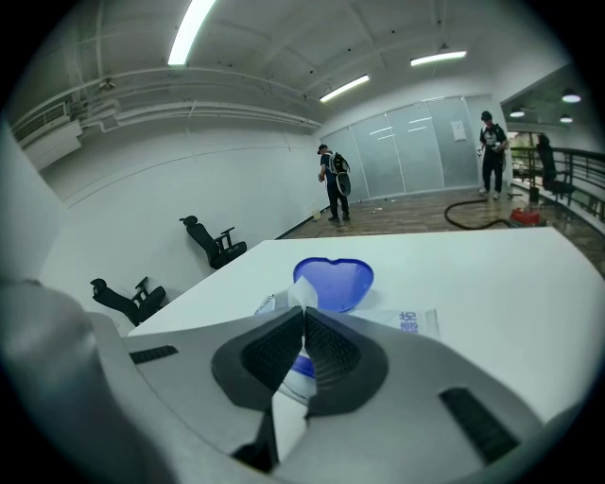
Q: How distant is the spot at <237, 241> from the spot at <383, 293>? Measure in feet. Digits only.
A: 8.6
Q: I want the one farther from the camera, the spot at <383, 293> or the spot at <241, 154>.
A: spot at <241, 154>
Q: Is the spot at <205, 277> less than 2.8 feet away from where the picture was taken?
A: no
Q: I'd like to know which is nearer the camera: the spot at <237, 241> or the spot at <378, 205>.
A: spot at <237, 241>
